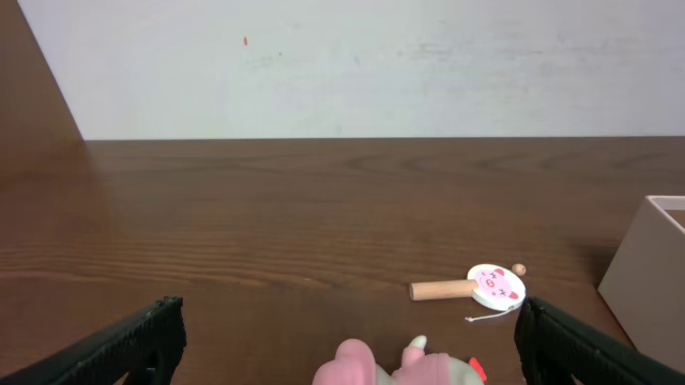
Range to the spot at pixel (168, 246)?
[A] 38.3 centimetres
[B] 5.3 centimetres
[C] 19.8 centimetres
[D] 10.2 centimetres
A
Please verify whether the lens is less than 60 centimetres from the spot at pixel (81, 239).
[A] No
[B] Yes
B
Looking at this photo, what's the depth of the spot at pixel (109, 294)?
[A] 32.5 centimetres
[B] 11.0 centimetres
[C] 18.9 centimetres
A
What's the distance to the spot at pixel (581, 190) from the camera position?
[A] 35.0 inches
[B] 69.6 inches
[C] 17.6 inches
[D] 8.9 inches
C
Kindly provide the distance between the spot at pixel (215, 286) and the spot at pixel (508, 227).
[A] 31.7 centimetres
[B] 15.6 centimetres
A
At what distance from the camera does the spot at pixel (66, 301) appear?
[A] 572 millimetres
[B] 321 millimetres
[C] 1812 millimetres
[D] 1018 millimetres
B
